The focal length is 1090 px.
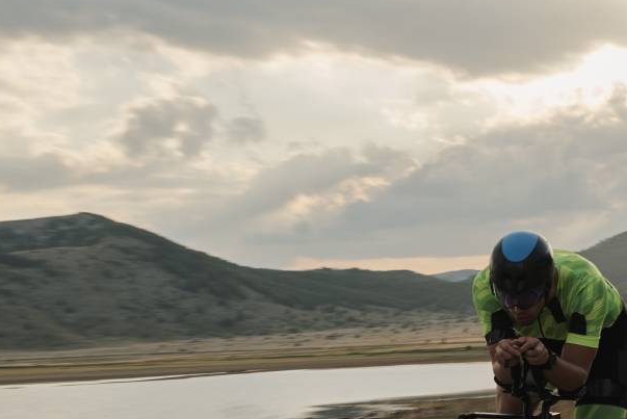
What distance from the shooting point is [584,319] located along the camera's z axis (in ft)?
15.9

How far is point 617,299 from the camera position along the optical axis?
5142 millimetres

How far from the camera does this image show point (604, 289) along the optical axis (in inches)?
198

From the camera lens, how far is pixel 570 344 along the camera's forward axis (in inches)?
188

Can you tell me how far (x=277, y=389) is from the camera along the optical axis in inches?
2004

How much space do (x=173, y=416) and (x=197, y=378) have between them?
27381 mm

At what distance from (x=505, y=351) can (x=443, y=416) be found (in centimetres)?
2838

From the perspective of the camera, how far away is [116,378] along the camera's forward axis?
65560 millimetres

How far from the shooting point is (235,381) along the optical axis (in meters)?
59.7

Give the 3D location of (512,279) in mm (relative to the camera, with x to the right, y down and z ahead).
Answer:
(812, 292, 4539)

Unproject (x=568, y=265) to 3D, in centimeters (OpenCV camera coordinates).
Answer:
(113, 26, 497)

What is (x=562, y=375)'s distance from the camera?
4.61m

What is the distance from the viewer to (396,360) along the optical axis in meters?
79.7

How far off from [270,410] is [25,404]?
1186cm

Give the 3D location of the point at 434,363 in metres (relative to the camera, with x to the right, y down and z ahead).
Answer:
(8.18, 10.53, 74.28)
